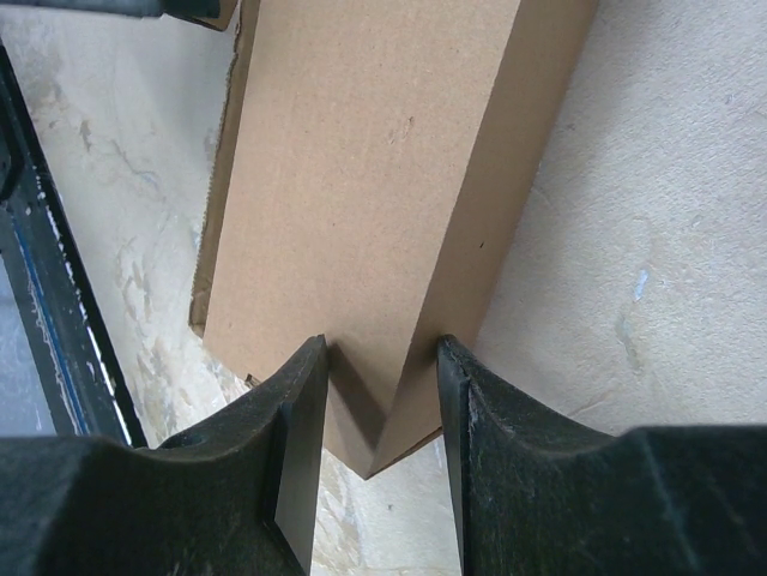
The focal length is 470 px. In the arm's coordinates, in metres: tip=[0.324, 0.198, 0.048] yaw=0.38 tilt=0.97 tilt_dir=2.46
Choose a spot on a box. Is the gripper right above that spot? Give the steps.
Box: at (387, 123)
Going straight down, the gripper lands at: (387, 344)
Error right in the picture ≈ 0.010 m
Error up in the picture ≈ 0.064 m
Picture right, in the arm's axes = (cos(yaw), sin(yaw)) = (cos(0.38), sin(0.38)) = (0.929, 0.371)
Picture up, in the arm's axes = (-sin(yaw), cos(yaw)) = (-0.371, 0.929)
Move = error right × picture right + error up × picture up = 0.010 × (0.929, 0.371) + 0.064 × (-0.371, 0.929) = (-0.014, 0.063) m
Goal = tip + move = (0.324, 0.198) + (-0.014, 0.063) = (0.310, 0.261) m
Distance to move = √((-0.014)² + 0.063²) = 0.065 m
Lined up (within 0.02 m)? 0.065 ≥ 0.02, so no
